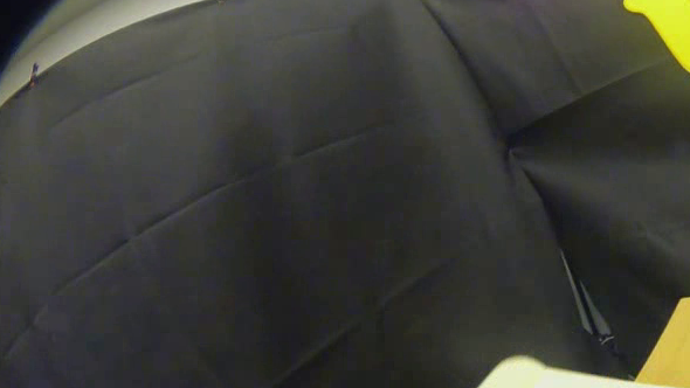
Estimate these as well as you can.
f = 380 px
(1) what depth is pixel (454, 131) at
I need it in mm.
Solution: Pixel (454, 131) sits about 862mm away.
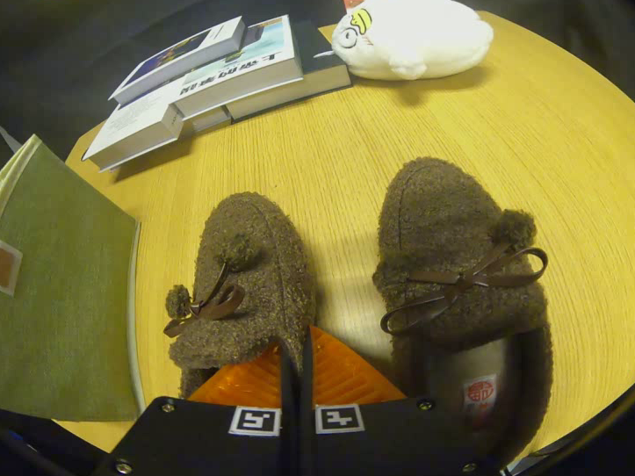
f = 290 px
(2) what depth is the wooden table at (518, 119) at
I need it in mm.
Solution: The wooden table at (518, 119) sits about 220mm away.
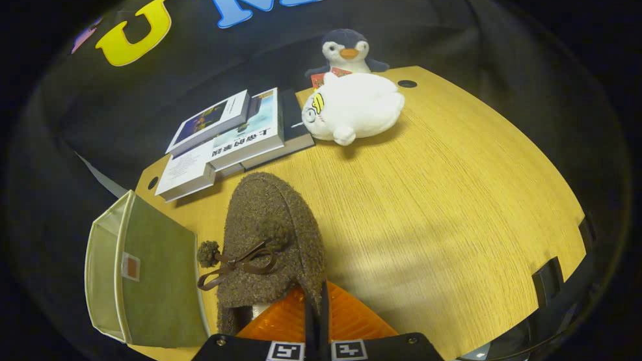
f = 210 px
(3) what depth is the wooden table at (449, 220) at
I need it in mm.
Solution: The wooden table at (449, 220) sits about 261mm away.
